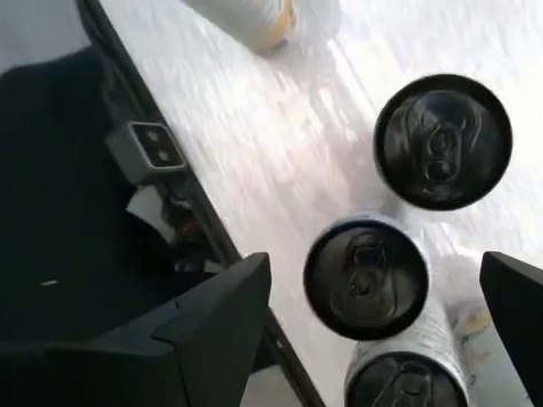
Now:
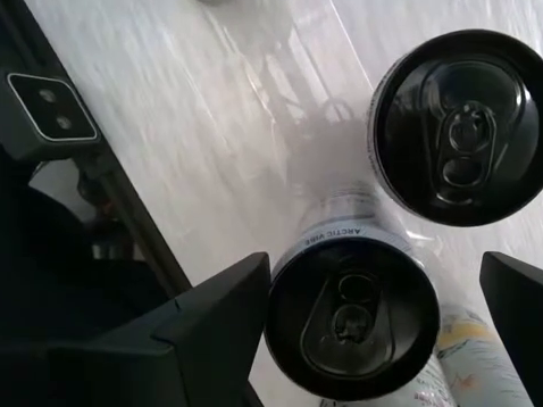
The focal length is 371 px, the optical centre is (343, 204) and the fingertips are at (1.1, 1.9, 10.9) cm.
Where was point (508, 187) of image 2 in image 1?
[476, 181]
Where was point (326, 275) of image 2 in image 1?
[346, 248]
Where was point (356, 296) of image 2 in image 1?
[367, 262]
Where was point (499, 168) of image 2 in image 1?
[465, 167]
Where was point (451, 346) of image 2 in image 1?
[474, 331]
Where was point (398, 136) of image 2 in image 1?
[392, 149]
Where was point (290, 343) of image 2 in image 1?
[322, 300]
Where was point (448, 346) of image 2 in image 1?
[471, 331]
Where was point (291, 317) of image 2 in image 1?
[322, 280]
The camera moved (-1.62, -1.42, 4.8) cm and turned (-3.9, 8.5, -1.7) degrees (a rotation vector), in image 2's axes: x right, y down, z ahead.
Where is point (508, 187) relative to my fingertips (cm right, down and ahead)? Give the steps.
In image 1: (476, 181)
Lens distortion: small
Corrected for the turn = (476, 181) rotated by (3.9, -8.5, 1.7) degrees = (418, 160)
Disparity in x = 418 − 508 = -90 px
Pixels from centre = 418 − 343 = 75 px
Depth = (focal length × move right − pixels from centre × move ahead) / disparity = (371 × (-1.62) − 75 × 4.8) / (-90) = (-601.02 − 360) / (-90) = -961.02 / (-90) = 10.7 cm
Right of the camera = (x − centre x) × depth / focal length = (508 − 343) × 10.7 / 371 = 4.8 cm
Down from the camera = (y − centre y) × depth / focal length = (187 − 204) × 10.7 / 371 = -0.5 cm
From the fingertips = (right, down, depth) − fingertips = (4.8, -0.5, 10.7) − (1.1, 1.9, 10.9) = (3.7, -2.4, -0.2) cm
Between the fingers? no
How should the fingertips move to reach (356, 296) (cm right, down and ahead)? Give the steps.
In image 1: (367, 262)
Lens distortion: small
Corrected for the turn = (367, 262) rotated by (3.9, -8.5, 1.7) degrees = (311, 236)
Disparity in y = 236 − 296 = -60 px
Pixels from centre = 236 − 204 = 32 px
Depth = (focal length × move down − pixels from centre × move ahead) / disparity = (371 × (-1.42) − 32 × 4.8) / (-60) = (-526.82 − 153.6) / (-60) = -680.42 / (-60) = 11.3 cm
Right of the camera = (x − centre x) × depth / focal length = (356 − 343) × 11.3 / 371 = 0.4 cm
Down from the camera = (y − centre y) × depth / focal length = (296 − 204) × 11.3 / 371 = 2.8 cm
From the fingertips = (right, down, depth) − fingertips = (0.4, 2.8, 11.3) − (1.1, 1.9, 10.9) = (-0.7, 0.9, 0.4) cm
Between the fingers? maybe
